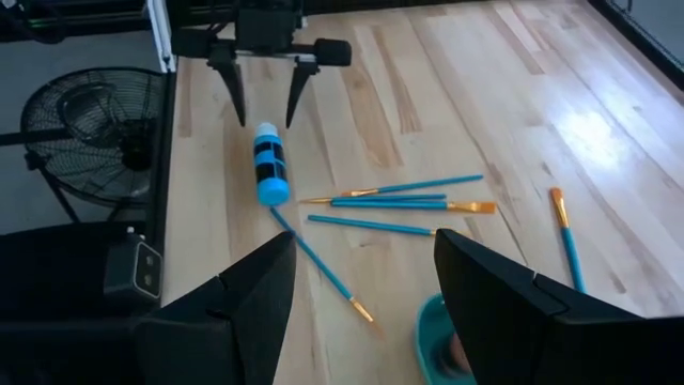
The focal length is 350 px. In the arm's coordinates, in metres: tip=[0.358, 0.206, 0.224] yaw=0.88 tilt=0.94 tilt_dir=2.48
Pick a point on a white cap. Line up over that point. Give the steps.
White cap: at (267, 128)
Where the gripper would land: (363, 357)
Offset right in the picture ~ -0.103 m
Offset up in the picture ~ 0.235 m
Picture right, in the arm's axes = (cos(yaw), sin(yaw)) = (cos(0.88), sin(0.88)) = (0.637, 0.771)
Picture up, in the arm's axes = (-sin(yaw), cos(yaw)) = (-0.771, 0.637)
Move = offset right * picture right + offset up * picture up = -0.103 * (0.637, 0.771) + 0.235 * (-0.771, 0.637) = (-0.247, 0.070) m
New position = tip + move = (0.358, 0.206) + (-0.247, 0.070) = (0.111, 0.276) m
Distance to move = sqrt((-0.247)**2 + 0.070**2) = 0.257 m
Lined up to begin with (within 0.02 m)? 0.257 >= 0.02, so no
